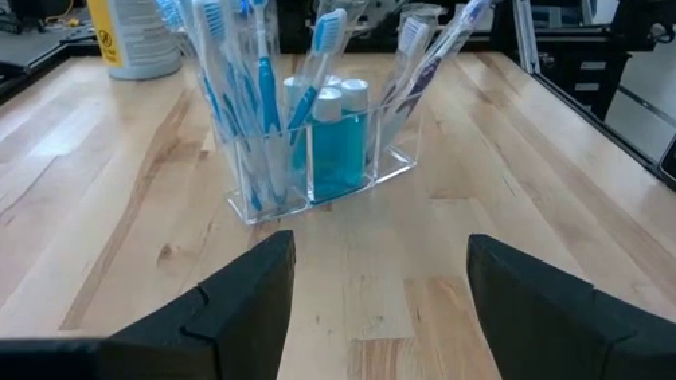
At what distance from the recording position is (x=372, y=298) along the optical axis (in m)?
0.303

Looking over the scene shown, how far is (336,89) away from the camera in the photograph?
1.126ft

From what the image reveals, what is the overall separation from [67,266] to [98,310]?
2.35 inches

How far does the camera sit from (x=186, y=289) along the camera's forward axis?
1.005 ft

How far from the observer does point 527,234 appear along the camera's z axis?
35.8 centimetres

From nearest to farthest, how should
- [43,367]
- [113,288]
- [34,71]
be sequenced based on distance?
1. [43,367]
2. [113,288]
3. [34,71]

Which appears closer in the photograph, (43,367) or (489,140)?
(43,367)

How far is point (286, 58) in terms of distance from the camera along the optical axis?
726 millimetres

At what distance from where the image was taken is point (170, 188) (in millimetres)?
405

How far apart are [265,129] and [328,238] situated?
0.328ft

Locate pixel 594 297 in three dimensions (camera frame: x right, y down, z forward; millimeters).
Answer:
(43, 18, 72)

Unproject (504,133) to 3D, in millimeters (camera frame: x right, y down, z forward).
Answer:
(194, -66, 500)

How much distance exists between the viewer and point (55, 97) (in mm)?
573

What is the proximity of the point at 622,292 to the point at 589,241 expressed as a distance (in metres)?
0.054

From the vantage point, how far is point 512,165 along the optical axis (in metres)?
0.445

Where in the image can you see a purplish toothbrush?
[438,50]

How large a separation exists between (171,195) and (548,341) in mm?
375
